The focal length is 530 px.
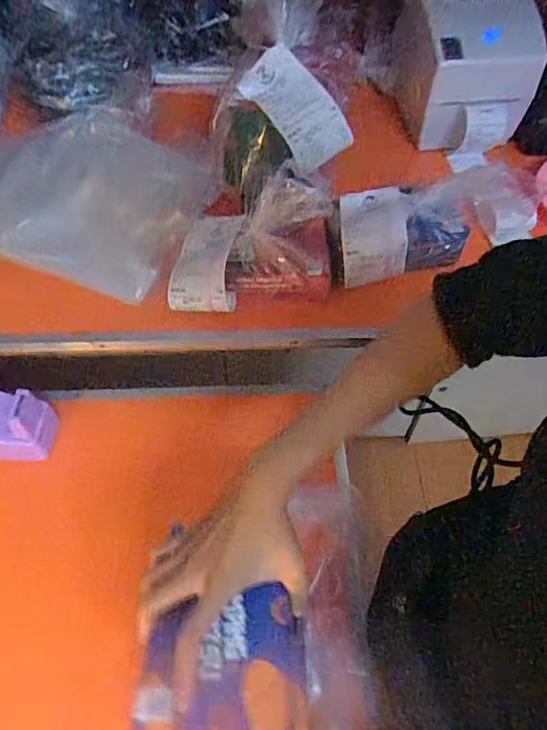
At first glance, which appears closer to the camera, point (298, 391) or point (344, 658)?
point (344, 658)

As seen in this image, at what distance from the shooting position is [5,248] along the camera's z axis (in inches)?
29.33

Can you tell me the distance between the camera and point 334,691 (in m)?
0.498

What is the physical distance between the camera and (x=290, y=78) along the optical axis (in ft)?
2.240

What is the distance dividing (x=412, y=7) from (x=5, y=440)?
94.6cm

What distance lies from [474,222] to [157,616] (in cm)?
60.8

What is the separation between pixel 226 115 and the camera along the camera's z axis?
724 mm

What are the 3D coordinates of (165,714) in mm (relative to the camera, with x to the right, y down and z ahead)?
(-77, 249, 357)

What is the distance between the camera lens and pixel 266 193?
641 mm

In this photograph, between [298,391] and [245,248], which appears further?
[298,391]

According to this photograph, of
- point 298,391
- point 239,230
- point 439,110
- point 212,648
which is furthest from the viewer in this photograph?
point 439,110

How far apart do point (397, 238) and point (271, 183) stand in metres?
0.176

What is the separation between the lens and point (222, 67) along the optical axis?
0.960 m

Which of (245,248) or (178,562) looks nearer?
(178,562)

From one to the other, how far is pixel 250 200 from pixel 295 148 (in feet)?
0.278

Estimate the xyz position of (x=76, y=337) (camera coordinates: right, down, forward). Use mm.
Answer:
(-251, -31, 697)

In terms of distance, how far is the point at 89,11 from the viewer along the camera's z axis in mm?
965

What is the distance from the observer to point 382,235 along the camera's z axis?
0.697 m

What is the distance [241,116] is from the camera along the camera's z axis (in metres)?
0.716

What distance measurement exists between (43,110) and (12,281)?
346mm

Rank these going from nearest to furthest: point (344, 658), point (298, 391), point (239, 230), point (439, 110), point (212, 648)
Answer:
point (212, 648) < point (344, 658) < point (239, 230) < point (298, 391) < point (439, 110)

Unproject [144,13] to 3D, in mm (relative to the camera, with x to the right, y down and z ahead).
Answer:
(-213, -578, 963)

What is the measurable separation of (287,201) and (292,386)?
25.3 cm
